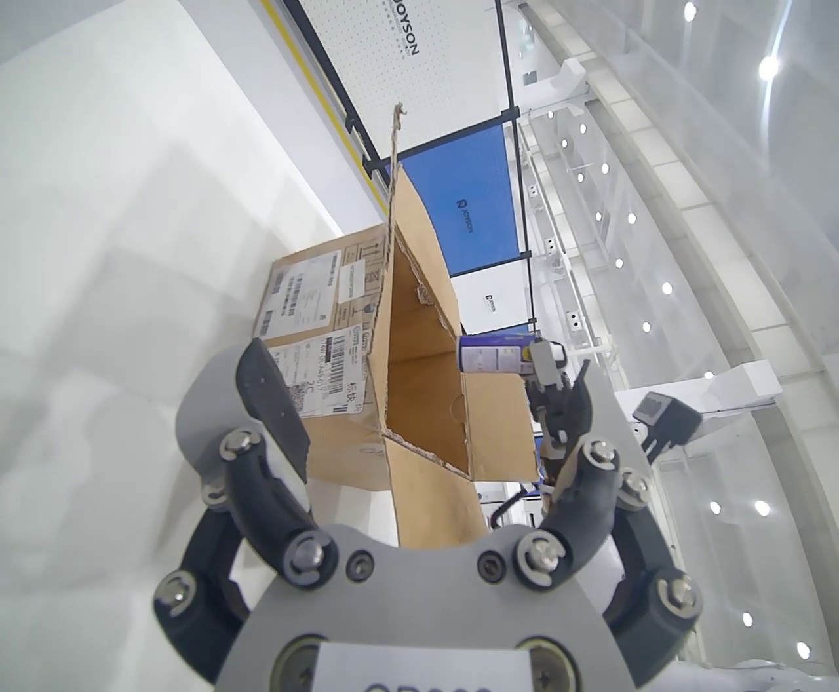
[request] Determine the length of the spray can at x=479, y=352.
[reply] About 7.6 centimeters
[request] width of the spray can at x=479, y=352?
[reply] About 4.2 centimeters
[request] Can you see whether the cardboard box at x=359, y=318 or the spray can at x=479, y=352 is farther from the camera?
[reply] The spray can
